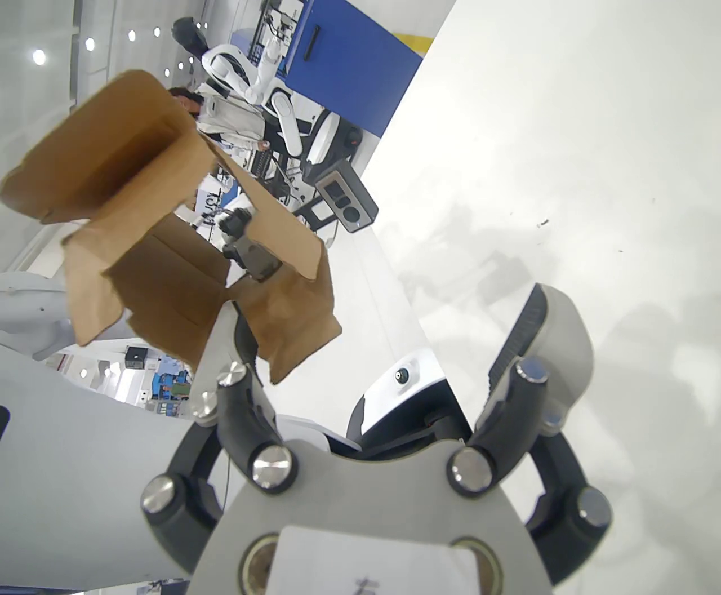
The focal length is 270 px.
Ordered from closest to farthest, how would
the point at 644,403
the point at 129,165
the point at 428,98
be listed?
the point at 129,165 < the point at 644,403 < the point at 428,98

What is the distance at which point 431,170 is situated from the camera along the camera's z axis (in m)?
0.45

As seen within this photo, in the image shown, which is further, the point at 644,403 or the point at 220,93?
the point at 220,93

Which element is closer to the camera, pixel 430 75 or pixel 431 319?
pixel 431 319

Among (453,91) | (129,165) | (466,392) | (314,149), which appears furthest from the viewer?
(314,149)

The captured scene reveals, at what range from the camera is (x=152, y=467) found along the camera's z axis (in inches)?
12.45

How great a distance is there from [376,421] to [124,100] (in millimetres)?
916

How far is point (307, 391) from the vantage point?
7.704 ft

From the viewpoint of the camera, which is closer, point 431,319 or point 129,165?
point 129,165

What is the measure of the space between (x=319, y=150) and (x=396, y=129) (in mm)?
1814

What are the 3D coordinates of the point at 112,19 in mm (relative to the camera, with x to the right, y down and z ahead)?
(-4175, -4271, 3615)

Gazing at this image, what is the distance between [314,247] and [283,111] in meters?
2.62

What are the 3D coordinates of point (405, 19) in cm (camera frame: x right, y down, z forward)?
(27.1, -224.1, 215.4)

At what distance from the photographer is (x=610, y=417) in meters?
0.21

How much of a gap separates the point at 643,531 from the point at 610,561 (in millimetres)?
37

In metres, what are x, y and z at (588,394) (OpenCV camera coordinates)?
(0.181, 0.090, 0.225)

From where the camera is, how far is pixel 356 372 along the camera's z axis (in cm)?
181.9

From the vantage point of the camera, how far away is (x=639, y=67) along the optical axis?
9.13 inches

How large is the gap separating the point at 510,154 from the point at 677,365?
0.887 feet

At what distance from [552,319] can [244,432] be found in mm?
91

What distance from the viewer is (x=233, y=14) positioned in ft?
13.42

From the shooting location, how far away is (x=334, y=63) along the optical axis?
3.849 feet

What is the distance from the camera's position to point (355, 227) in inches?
11.33
